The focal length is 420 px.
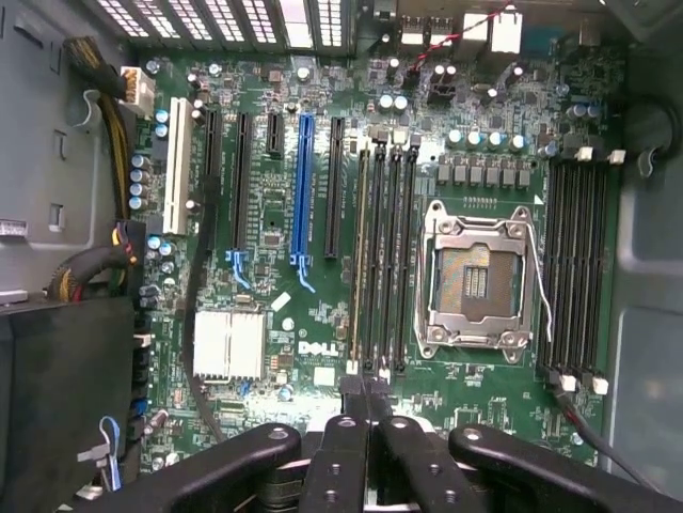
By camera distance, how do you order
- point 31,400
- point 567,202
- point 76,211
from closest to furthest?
point 31,400, point 76,211, point 567,202

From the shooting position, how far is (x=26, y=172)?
0.20 metres

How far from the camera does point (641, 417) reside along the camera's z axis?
0.25 meters

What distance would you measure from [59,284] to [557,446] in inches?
12.42

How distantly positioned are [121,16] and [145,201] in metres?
0.11

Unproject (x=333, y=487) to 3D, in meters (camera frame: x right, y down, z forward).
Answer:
(-0.001, 0.042, 0.077)

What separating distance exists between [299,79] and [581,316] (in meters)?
0.24

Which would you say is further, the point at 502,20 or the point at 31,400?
the point at 502,20

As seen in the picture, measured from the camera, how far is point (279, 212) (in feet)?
0.92

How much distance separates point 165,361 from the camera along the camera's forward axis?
28.2 cm

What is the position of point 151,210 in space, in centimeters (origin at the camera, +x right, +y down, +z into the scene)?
(-12.7, -3.5, 28.0)

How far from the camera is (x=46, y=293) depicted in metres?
0.21

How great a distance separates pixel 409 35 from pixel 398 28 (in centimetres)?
1.1

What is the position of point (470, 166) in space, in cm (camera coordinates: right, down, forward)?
(8.5, -6.3, 27.5)

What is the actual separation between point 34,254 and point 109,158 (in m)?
0.09

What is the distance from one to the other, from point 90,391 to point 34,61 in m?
0.17

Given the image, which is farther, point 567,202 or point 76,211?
point 567,202

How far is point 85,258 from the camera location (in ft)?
0.71

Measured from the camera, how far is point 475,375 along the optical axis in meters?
0.28

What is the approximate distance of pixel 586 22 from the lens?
0.25 m

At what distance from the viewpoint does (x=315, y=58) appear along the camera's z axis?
0.28 m

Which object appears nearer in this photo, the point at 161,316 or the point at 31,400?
the point at 31,400

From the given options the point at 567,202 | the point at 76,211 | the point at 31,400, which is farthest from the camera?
the point at 567,202
